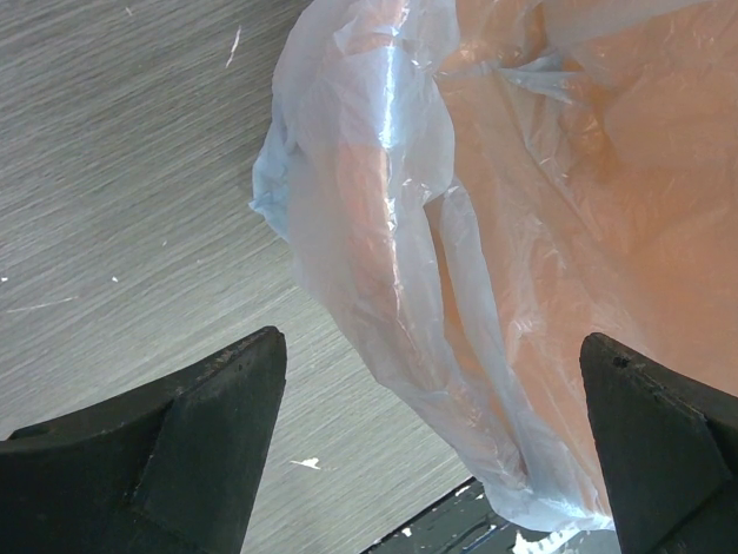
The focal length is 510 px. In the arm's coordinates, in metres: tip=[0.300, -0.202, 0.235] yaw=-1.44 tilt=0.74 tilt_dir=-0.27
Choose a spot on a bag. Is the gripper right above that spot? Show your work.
Bag: at (542, 178)
Where the gripper would land: (329, 242)
Offset right in the image: about 0.146 m
Offset up in the image: about 0.043 m
Image right, in the arm's axes = (cos(yaw), sin(yaw)) = (cos(-1.44), sin(-1.44)) = (0.130, -0.991)
Image up, in the arm's axes = (-sin(yaw), cos(yaw)) = (0.991, 0.130)
Move = offset right * image right + offset up * image up = 0.146 * (0.130, -0.991) + 0.043 * (0.991, 0.130) = (0.062, -0.139) m
New position = tip + move = (0.300, -0.202) + (0.062, -0.139) = (0.362, -0.341) m
Length of the move = sqrt(0.062^2 + (-0.139)^2) = 0.152 m
Lined up (within 0.02 m)? 0.152 >= 0.02, so no
